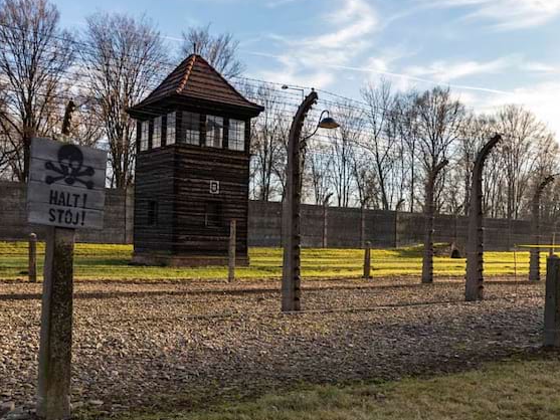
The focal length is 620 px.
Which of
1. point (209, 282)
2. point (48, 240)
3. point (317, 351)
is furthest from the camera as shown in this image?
point (209, 282)

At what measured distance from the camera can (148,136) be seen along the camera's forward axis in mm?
23928

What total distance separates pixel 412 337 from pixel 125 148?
113ft

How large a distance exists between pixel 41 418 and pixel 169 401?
98 cm

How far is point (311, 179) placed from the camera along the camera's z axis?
160 feet

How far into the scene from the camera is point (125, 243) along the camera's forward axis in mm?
29312

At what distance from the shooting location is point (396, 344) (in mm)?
7808

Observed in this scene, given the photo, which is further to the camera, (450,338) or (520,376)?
(450,338)

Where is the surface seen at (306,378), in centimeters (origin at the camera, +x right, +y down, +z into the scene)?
(25, 159, 592)

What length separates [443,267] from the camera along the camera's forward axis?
25864mm

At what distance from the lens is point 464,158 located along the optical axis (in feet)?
174

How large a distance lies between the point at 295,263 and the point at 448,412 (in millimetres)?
6175

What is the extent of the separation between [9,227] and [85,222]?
2408 cm

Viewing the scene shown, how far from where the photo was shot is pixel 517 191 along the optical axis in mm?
57219

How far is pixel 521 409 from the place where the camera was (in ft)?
15.4

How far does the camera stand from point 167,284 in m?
15.6

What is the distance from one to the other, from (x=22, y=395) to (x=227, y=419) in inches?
77.4

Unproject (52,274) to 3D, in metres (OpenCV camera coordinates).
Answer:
(-1.65, 0.47, 4.57)

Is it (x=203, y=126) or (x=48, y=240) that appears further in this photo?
(x=203, y=126)

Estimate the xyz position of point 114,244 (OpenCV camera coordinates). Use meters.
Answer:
(-7.69, 1.61, 29.05)

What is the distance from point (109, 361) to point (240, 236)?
677 inches

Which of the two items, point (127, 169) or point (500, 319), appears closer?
point (500, 319)

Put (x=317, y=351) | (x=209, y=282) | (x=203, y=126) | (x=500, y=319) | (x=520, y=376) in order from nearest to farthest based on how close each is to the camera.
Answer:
(x=520, y=376) → (x=317, y=351) → (x=500, y=319) → (x=209, y=282) → (x=203, y=126)
